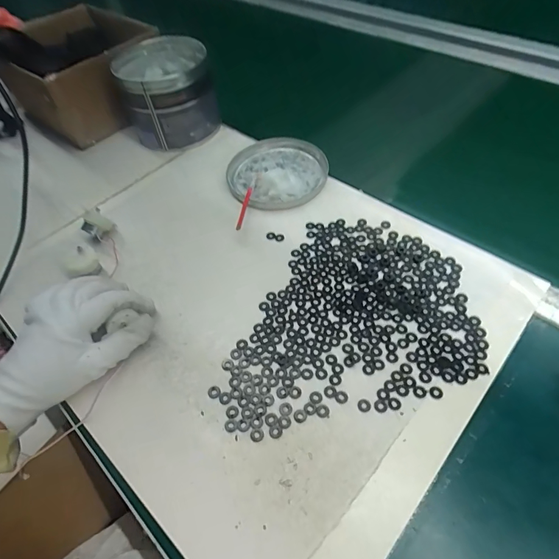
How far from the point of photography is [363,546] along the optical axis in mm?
254

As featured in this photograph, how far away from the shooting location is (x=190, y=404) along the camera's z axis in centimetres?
32.2

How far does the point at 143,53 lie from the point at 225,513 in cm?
56.7

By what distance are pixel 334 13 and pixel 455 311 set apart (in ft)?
2.359

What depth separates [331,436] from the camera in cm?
29.9

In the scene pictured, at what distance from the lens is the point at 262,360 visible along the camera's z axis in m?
0.341

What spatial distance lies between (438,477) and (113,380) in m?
0.274

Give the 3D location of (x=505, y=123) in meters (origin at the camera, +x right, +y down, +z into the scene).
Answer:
(0.398, -0.275, 0.669)

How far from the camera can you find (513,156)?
711mm

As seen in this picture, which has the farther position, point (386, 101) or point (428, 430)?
point (386, 101)

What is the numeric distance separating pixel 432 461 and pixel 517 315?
16.1 cm

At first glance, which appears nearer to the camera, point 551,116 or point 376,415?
point 376,415

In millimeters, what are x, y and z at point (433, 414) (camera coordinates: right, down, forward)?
(123, 108, 303)

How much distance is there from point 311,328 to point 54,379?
22.4 centimetres

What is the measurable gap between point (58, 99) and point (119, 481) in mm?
465

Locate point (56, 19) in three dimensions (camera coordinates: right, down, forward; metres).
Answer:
(-0.345, -0.403, 0.586)

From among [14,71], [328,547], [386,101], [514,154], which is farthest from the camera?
[514,154]

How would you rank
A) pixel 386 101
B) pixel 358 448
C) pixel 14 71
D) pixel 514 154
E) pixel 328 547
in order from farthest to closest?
pixel 514 154
pixel 386 101
pixel 14 71
pixel 358 448
pixel 328 547

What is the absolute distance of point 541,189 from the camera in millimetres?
741

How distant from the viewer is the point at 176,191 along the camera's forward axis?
1.607 feet

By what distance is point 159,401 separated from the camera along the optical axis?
0.324 metres

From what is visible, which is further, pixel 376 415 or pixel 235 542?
pixel 376 415

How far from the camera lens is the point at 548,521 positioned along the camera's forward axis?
25.4 centimetres
